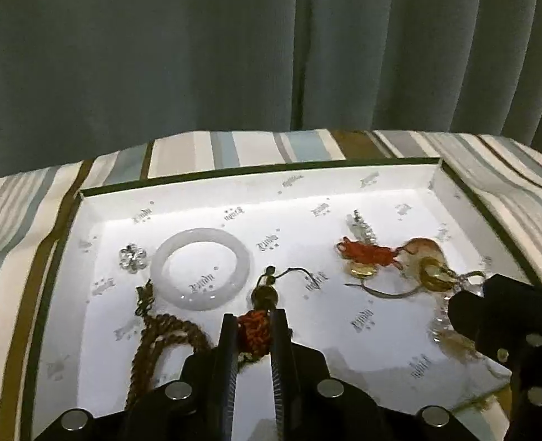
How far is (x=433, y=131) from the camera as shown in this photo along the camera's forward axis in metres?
0.777

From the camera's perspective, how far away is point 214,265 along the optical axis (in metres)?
0.236

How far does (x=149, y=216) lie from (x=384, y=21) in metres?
0.575

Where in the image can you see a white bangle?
(202, 269)

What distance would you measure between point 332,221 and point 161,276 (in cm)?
14.1

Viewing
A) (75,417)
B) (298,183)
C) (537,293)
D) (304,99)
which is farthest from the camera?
(304,99)

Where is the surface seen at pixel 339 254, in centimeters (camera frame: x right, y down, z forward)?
(5.0, 2.5, 24.7)

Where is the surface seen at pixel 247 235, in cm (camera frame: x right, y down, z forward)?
(-1.8, 1.2, 26.0)

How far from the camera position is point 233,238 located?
0.249 m

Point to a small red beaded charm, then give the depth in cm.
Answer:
[254, 333], 11.9 cm

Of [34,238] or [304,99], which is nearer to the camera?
[34,238]

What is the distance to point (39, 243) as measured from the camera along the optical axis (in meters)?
0.250

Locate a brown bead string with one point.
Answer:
(146,352)

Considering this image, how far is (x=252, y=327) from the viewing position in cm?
12.1

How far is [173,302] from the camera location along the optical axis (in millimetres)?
211

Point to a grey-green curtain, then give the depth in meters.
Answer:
(251, 5), 0.476 meters

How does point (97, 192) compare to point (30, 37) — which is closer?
point (97, 192)

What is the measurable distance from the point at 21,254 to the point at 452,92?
870mm

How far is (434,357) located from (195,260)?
176mm

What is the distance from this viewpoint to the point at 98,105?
20.82 inches

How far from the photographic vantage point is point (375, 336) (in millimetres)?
197
